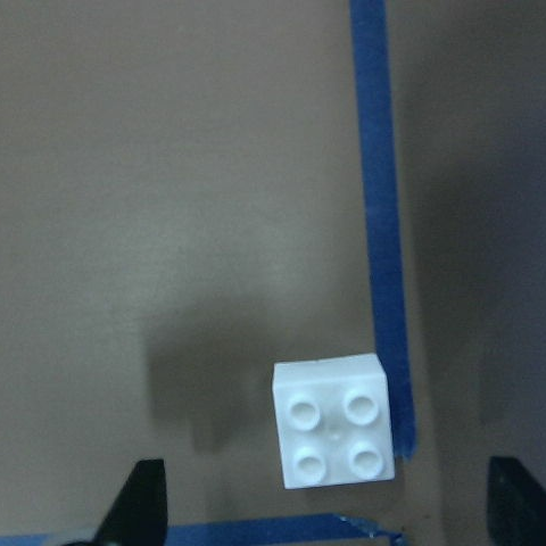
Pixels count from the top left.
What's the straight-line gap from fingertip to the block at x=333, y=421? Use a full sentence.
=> The distance separating the block at x=333, y=421 from the fingertips is 1.9cm.
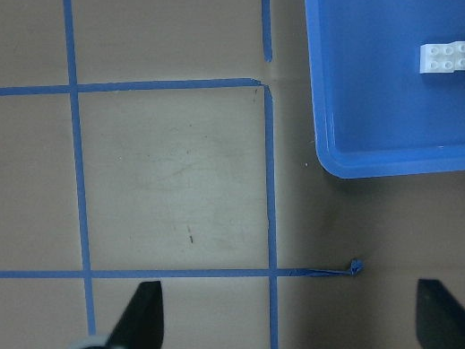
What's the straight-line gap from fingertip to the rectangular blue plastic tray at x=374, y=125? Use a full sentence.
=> The distance separating the rectangular blue plastic tray at x=374, y=125 from the fingertips is 36.7cm.
